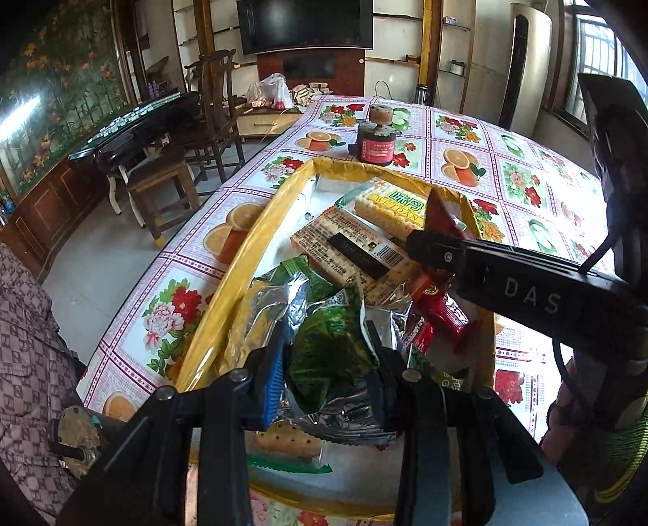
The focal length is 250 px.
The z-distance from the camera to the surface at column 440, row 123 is 38.7 centimeters.
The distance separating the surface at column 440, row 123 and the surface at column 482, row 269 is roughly 46.6 centimeters.
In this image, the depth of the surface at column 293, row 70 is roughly 181.1 centimeters.
